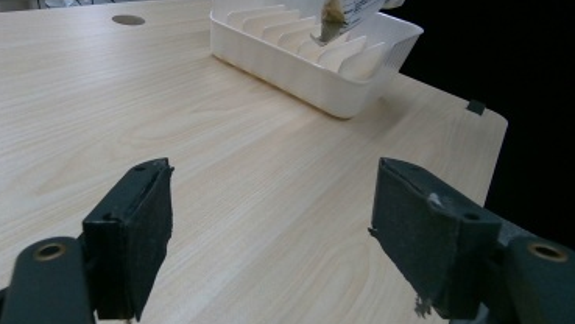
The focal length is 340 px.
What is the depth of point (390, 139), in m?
0.368
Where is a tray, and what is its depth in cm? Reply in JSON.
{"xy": [282, 56], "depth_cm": 37.7}
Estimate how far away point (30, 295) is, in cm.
5.4
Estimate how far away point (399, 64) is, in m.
0.395
